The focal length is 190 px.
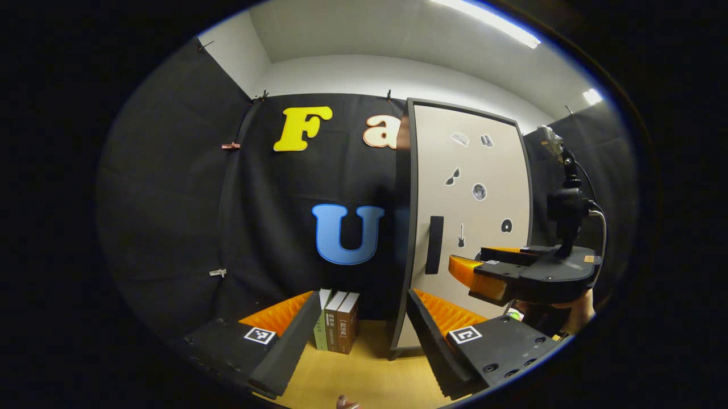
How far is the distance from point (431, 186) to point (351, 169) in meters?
0.52

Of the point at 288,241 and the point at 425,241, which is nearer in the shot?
the point at 425,241

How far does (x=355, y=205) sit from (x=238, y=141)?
28.99 inches

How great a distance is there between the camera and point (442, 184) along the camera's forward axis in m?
0.41

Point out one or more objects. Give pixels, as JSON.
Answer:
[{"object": "table", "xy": [364, 375]}]

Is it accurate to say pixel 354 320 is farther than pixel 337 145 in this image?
No

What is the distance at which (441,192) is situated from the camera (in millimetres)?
403

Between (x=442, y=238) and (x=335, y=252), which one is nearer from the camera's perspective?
(x=442, y=238)

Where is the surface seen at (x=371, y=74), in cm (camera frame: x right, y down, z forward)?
(6.6, -105.1, 94.4)

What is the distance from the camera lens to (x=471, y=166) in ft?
1.32

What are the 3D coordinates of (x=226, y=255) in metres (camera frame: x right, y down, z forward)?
(-0.667, 0.270, 0.680)

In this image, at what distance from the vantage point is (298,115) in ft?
2.68

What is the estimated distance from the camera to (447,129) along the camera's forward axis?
1.366 ft

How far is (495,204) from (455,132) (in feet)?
0.81

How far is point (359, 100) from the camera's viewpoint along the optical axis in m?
0.90

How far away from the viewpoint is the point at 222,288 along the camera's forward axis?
0.65 metres

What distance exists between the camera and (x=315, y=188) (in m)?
0.82

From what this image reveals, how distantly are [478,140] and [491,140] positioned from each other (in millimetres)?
55
